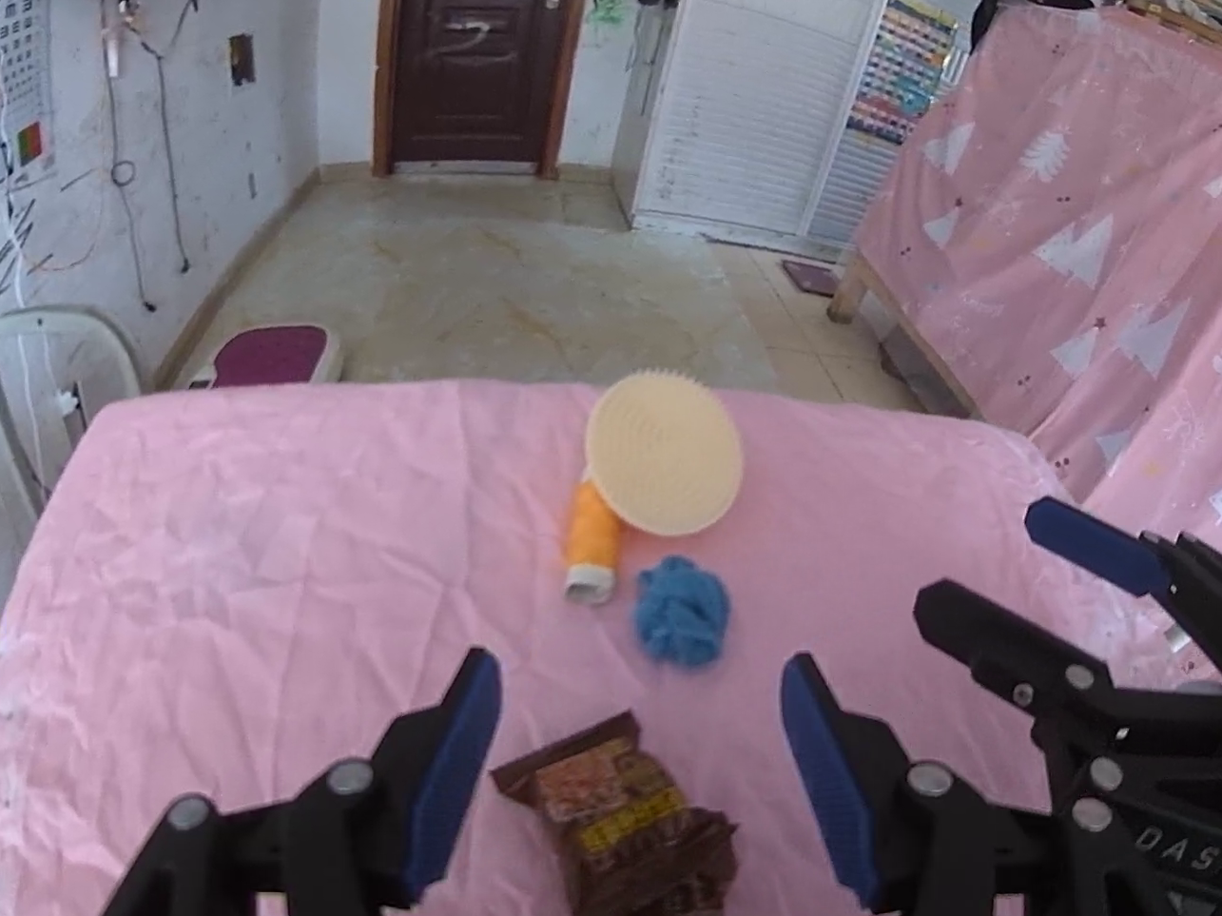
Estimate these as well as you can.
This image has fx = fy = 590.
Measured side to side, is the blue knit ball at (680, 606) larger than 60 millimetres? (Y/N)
N
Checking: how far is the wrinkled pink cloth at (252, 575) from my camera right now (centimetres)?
roughly 18.0 centimetres
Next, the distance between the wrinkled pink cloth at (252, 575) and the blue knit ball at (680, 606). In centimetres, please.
roughly 15.4 centimetres
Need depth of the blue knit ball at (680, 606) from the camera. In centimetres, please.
roughly 18.3 centimetres
